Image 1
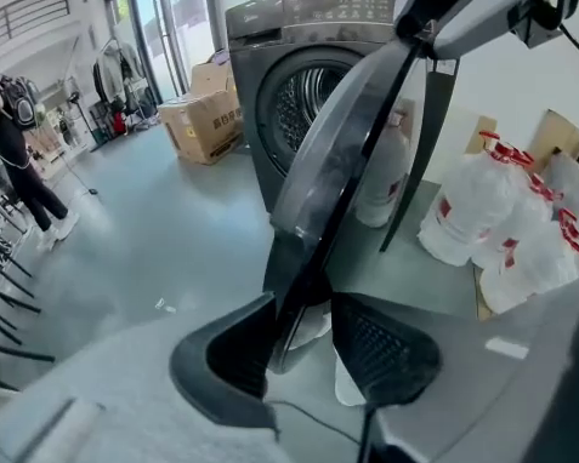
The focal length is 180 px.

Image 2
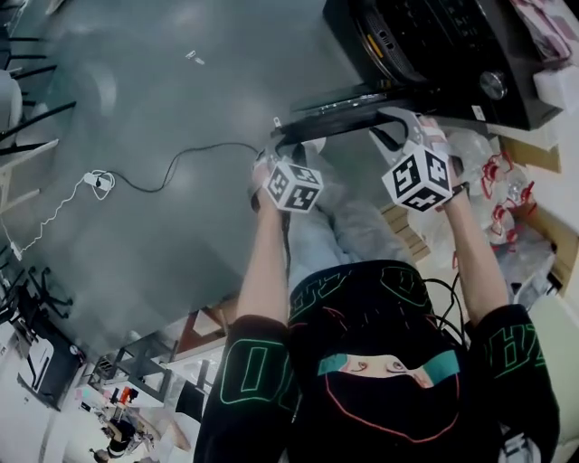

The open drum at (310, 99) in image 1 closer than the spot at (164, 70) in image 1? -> yes
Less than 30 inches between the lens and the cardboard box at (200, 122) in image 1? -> no
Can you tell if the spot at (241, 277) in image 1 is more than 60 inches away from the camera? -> no
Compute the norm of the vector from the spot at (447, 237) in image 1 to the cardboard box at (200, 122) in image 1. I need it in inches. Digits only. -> 61.2
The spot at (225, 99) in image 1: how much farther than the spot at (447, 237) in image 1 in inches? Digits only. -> 20.7
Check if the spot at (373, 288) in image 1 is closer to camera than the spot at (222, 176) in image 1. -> yes
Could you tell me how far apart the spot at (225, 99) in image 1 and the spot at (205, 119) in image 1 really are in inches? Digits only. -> 9.0
